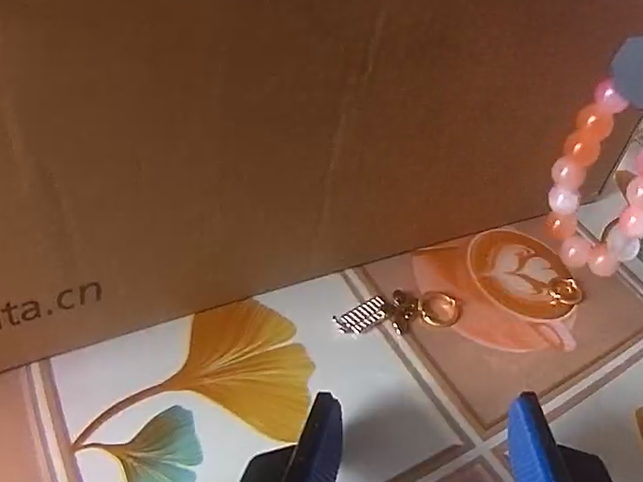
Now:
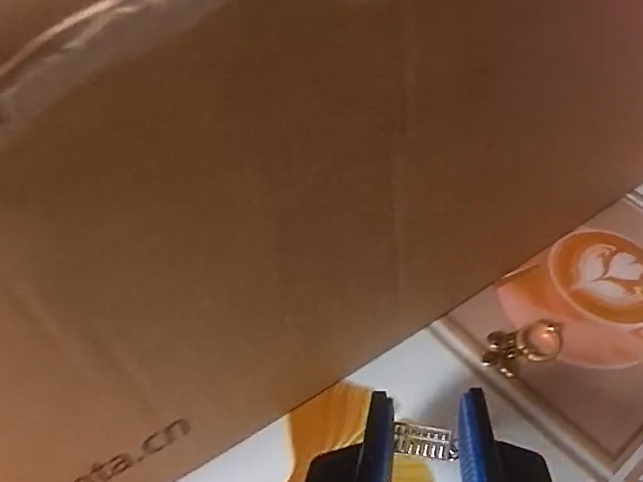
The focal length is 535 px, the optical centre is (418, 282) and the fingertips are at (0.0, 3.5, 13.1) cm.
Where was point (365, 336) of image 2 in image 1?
[279, 257]
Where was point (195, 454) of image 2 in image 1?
[99, 326]
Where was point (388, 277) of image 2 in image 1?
[313, 205]
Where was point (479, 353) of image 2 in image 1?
[380, 303]
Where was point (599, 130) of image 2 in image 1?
[545, 138]
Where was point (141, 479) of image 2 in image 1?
[44, 336]
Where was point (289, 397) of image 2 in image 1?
[197, 297]
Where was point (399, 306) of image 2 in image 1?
[317, 237]
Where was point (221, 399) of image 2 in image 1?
[136, 276]
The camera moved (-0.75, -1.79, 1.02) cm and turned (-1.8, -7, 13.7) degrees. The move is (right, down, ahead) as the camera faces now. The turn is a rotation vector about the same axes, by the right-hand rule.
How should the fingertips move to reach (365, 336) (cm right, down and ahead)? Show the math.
Match in image 1: (279, 257)
Lens distortion: small
With the camera's turn undone = (279, 257) rotated by (1.8, 7, -13.7) degrees = (342, 266)
Shift in y = 266 − 336 = -70 px
Pixels from centre = 266 − 282 = -16 px
Depth = (focal length × move down − pixels from centre × move ahead) / shift = (535 × (-1.79) − (-16) × 1.02) / (-70) = (-957.65 − (-16.32)) / (-70) = -941.33 / (-70) = 13.4 cm
Right of the camera = (x − centre x) × depth / focal length = (365 − 418) × 13.4 / 535 = -1.3 cm
Down from the camera = (y − centre y) × depth / focal length = (336 − 282) × 13.4 / 535 = 1.4 cm
Offset = (right, down, depth) − fingertips = (-1.3, 1.4, 13.4) − (0.0, 3.5, 13.1) = (-1.3, -2.1, 0.3) cm
If I closed now, would that point be between the fingertips? no
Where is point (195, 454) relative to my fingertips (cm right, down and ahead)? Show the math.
Match in image 1: (99, 326)
Lens distortion: large, but it mostly cancels out here
With the camera's turn undone = (99, 326) rotated by (1.8, 7, -13.7) degrees = (198, 369)
Shift in y = 369 − 454 = -85 px
Pixels from centre = 369 − 282 = 87 px
Depth = (focal length × move down − pixels from centre × move ahead) / shift = (535 × (-1.79) − 87 × 1.02) / (-85) = (-957.65 − 88.74) / (-85) = -1046.39 / (-85) = 12.3 cm
Right of the camera ≈ -5.7 cm
Down from the camera ≈ 4.4 cm
Offset = (right, down, depth) − fingertips = (-5.7, 4.4, 12.3) − (0.0, 3.5, 13.1) = (-5.7, 0.9, -0.8) cm
If I closed now, would that point be between the fingertips? no
